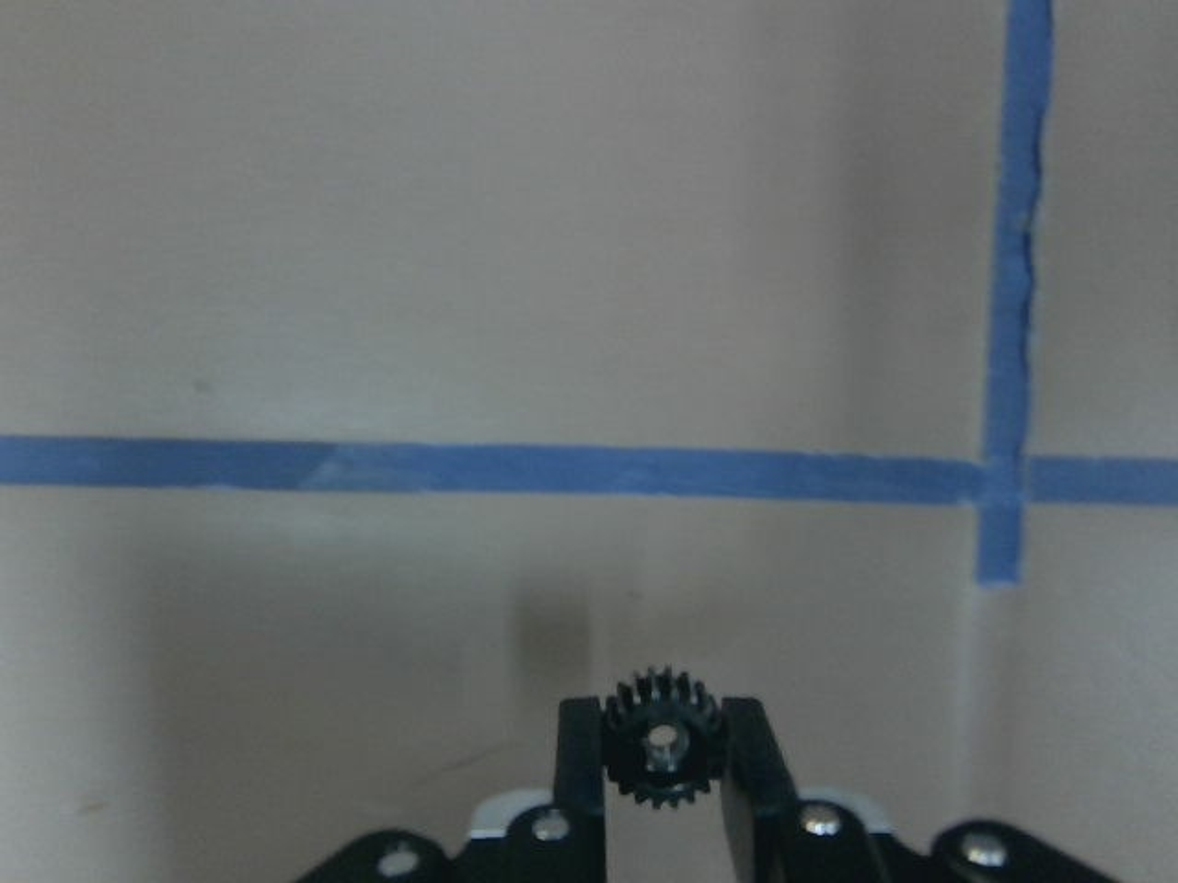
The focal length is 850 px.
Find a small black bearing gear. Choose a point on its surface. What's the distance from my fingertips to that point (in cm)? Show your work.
Where the fingertips would meet: at (659, 750), depth ≈ 16.0 cm
Small black bearing gear: at (665, 722), depth ≈ 14.9 cm
Ahead = object depth - fingertip depth = 14.9 - 16.0 = -1.1 cm
Right of the fingertips ≈ 0.0 cm
Down from the fingertips ≈ -0.9 cm
Total distance = √(ahead² + right² + down²) = √((-1.1)² + 0.0² + (-0.9)²) = 1.4 cm
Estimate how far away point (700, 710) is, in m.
0.15
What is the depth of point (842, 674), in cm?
19.5
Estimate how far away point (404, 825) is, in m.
0.20
